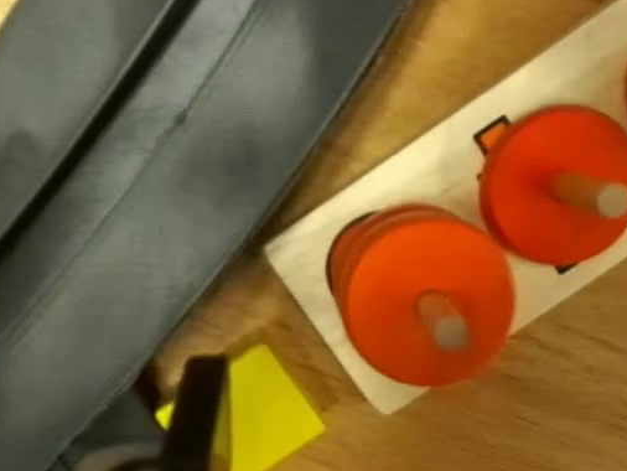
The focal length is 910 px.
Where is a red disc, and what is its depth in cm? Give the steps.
Pixel: (569, 139)
Endpoints: (507, 130), (616, 239)
Size in the image = √((616 − 507)² + (239 − 130)²) = 154 px
True size ≈ 3.7 cm
Depth = focal length × true size / size in the image = 910 × 3.7 / 154 = 21.9 cm
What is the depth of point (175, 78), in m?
0.181
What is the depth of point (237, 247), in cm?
18.2
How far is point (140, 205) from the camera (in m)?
0.181
